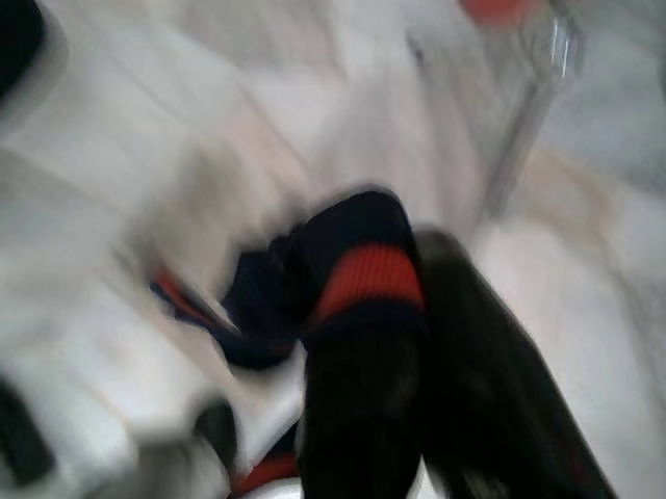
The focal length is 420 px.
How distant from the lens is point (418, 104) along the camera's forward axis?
0.71m

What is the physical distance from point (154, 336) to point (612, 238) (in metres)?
0.81

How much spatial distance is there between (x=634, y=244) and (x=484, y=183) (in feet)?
1.09

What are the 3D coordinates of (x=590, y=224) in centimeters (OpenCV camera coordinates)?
(47.8, -4.0, 78.2)

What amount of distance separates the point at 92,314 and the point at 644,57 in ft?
3.58

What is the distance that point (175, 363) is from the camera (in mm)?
609

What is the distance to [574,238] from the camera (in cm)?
77.0

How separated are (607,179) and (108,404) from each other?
3.054 feet

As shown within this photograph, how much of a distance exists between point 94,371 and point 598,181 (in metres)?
0.92

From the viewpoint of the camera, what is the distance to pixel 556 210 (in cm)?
76.7

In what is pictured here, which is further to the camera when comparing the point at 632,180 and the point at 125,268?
the point at 632,180

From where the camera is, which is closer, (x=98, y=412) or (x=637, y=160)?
(x=98, y=412)

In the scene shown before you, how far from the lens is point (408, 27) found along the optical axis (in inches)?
28.84

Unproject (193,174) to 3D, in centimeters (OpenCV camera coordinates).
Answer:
(-21.8, -11.1, 65.1)

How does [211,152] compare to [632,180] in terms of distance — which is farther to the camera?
[632,180]

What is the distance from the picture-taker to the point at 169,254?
62.7cm

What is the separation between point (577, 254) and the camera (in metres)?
0.77

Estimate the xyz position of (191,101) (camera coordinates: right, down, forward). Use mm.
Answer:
(-229, -233, 676)

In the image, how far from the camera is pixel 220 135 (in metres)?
0.67

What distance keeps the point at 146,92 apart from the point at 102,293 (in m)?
0.33

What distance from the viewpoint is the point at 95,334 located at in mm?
599
